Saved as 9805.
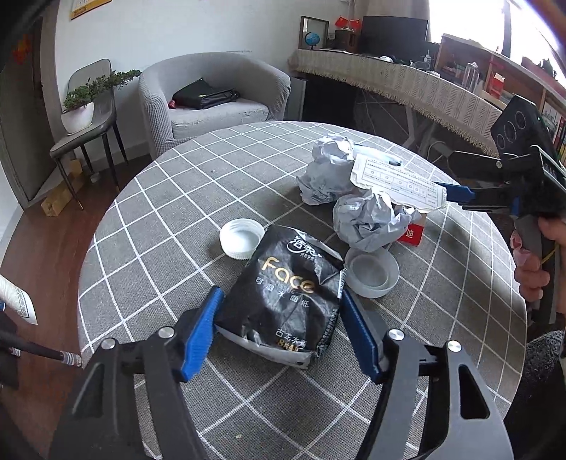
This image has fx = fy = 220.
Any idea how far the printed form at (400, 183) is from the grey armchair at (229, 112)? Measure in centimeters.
Approximately 95.2 cm.
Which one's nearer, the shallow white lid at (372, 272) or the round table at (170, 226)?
The shallow white lid, I think.
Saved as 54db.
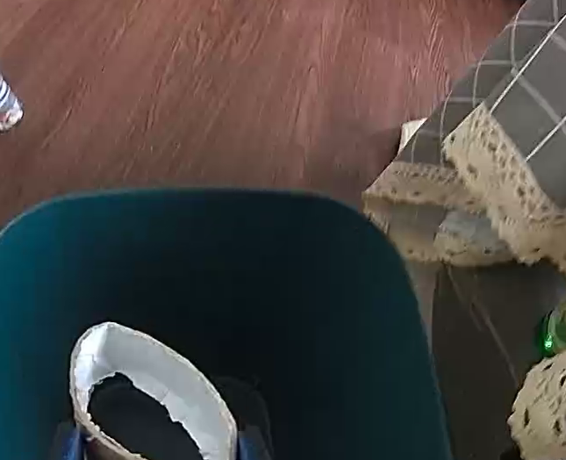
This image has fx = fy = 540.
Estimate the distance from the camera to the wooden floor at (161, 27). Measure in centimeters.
The depth is 77.5 cm.
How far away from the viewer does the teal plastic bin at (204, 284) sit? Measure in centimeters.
It's roughly 35.9 cm from the lens.
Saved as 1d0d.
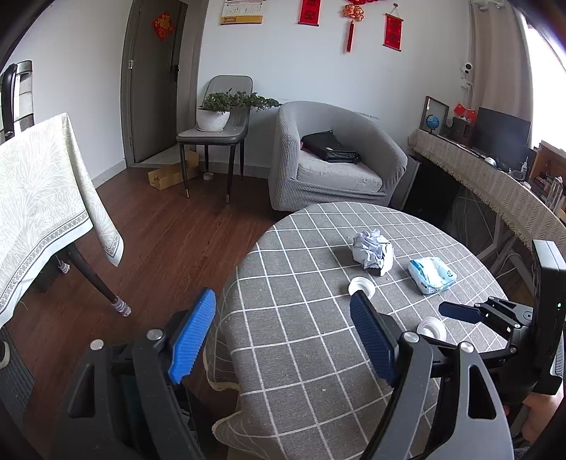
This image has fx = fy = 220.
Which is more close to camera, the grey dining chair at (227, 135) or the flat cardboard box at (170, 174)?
The grey dining chair is the nearer one.
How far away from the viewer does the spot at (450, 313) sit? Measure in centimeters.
The spot at (450, 313) sits about 17.3 cm away.
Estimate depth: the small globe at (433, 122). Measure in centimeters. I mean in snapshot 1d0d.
It's about 118.7 cm away.
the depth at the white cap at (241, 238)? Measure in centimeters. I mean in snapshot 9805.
15.4 cm, roughly.
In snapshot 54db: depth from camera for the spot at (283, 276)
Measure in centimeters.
It's about 35.3 cm away.
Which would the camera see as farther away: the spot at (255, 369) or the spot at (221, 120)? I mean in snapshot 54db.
the spot at (221, 120)
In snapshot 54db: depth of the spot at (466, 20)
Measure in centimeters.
I'd estimate 98.2 cm.
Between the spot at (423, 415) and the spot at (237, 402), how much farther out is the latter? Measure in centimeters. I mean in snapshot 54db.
Around 24.0 cm deeper.
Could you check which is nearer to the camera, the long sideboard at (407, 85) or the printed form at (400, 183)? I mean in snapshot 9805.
Going with the printed form.
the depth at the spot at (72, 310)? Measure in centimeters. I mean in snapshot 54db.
33.1 cm from the camera.
